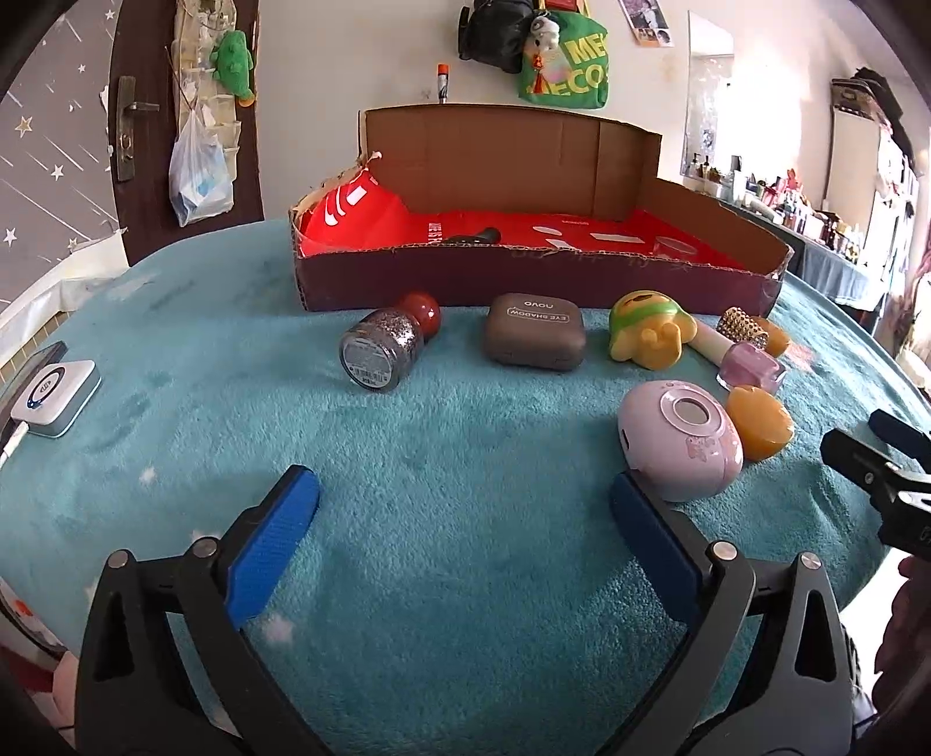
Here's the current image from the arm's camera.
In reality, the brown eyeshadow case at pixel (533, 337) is 47 millimeters wide.
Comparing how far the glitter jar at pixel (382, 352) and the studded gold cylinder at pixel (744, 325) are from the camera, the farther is the studded gold cylinder.
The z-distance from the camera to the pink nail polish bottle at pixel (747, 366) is 141 millimeters.
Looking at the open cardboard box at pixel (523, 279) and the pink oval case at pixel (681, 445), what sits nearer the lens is the pink oval case.
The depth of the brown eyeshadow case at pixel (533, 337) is 155 millimeters.
